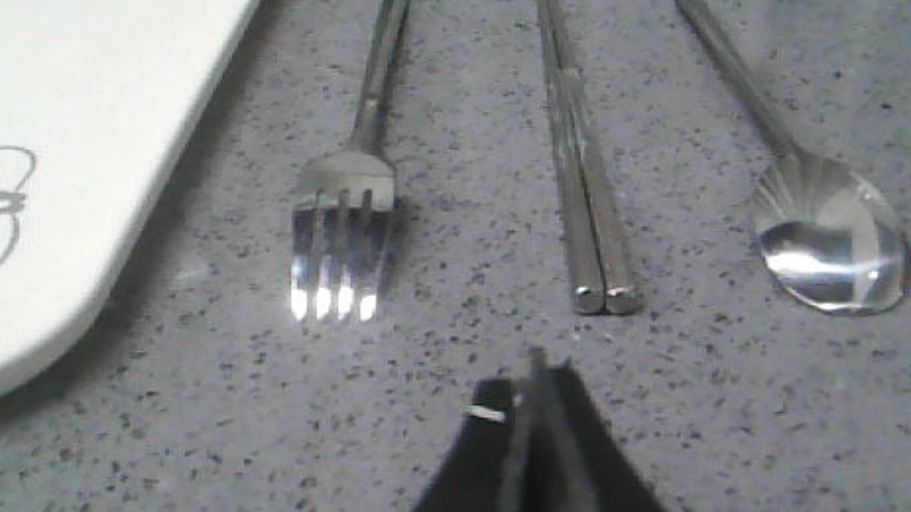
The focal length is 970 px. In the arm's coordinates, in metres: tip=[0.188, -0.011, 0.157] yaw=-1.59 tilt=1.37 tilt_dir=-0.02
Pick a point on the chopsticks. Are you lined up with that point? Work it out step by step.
Chopsticks: at (581, 156)
Where the gripper would land if lowered vertically: below the image
Error right in the image ≈ 0.013 m
Error up in the image ≈ 0.149 m
Image right, in the arm's axes = (cos(yaw), sin(yaw)) = (cos(-1.59), sin(-1.59)) = (-0.019, -1.000)
Image up, in the arm's axes = (-sin(yaw), cos(yaw)) = (1.000, -0.019)
Move = error right × image right + error up × image up = 0.013 × (-0.019, -1.000) + 0.149 × (1.000, -0.019) = (0.149, -0.016) m
New position = tip + move = (0.188, -0.011) + (0.149, -0.016) = (0.337, -0.027) m
Length of the move = √(0.149² + (-0.016)²) = 0.150 m
Lined up (within 0.02 m)? 0.150 ≥ 0.02, so no
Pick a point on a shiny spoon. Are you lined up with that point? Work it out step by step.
Shiny spoon: at (817, 217)
Where the gripper would land if lowered vertically: below the image
Error right in the image ≈ 0.074 m
Error up in the image ≈ 0.128 m
Image right, in the arm's axes = (cos(yaw), sin(yaw)) = (cos(-1.59), sin(-1.59)) = (-0.019, -1.000)
Image up, in the arm's axes = (-sin(yaw), cos(yaw)) = (1.000, -0.019)
Move = error right × image right + error up × image up = 0.074 × (-0.019, -1.000) + 0.128 × (1.000, -0.019) = (0.127, -0.076) m
New position = tip + move = (0.188, -0.011) + (0.127, -0.076) = (0.315, -0.087) m
Length of the move = √(0.127² + (-0.076)²) = 0.148 m
Lined up (within 0.02 m)? 0.148 ≥ 0.02, so no
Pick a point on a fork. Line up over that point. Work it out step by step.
Fork: at (349, 197)
Where the gripper would land if lowered vertically: below the image
Error right in the image ≈ -0.044 m
Error up in the image ≈ 0.112 m
Image right, in the arm's axes = (cos(yaw), sin(yaw)) = (cos(-1.59), sin(-1.59)) = (-0.019, -1.000)
Image up, in the arm's axes = (-sin(yaw), cos(yaw)) = (1.000, -0.019)
Move = error right × image right + error up × image up = -0.044 × (-0.019, -1.000) + 0.112 × (1.000, -0.019) = (0.113, 0.042) m
New position = tip + move = (0.188, -0.011) + (0.113, 0.042) = (0.301, 0.031) m
Length of the move = √(0.113² + 0.042²) = 0.121 m
Lined up before the move (within 0.02 m)? 0.121 ≥ 0.02, so no
